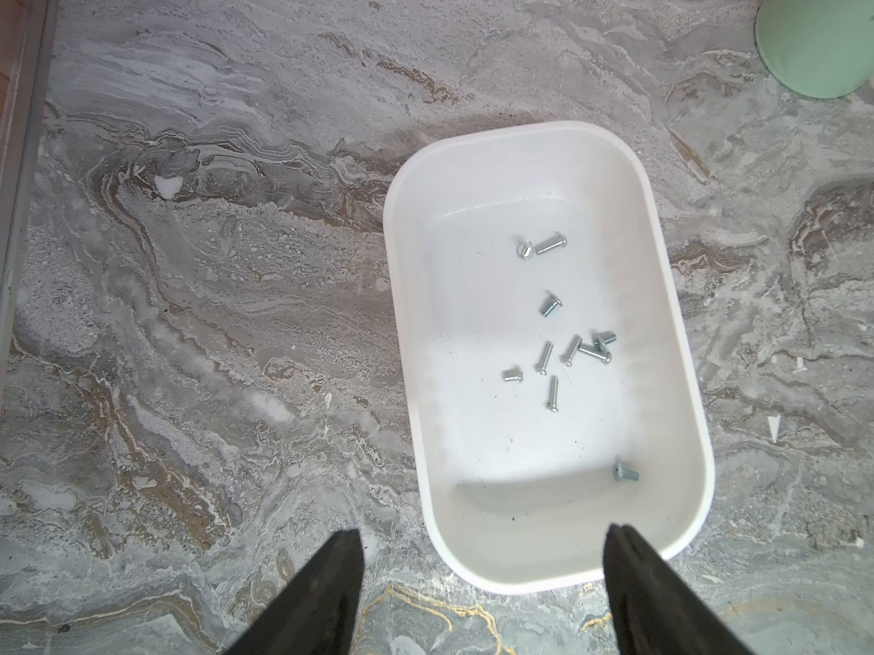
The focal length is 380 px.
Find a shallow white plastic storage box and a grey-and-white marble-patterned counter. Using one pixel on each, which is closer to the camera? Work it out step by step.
Shallow white plastic storage box: at (407, 311), depth: about 21.2 cm
Grey-and-white marble-patterned counter: at (218, 305), depth: about 27.1 cm
Compare the depths: 21.2 < 27.1
Closer to the camera: shallow white plastic storage box
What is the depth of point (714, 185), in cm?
29.3
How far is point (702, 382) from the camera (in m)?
0.274
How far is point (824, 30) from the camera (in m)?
0.264
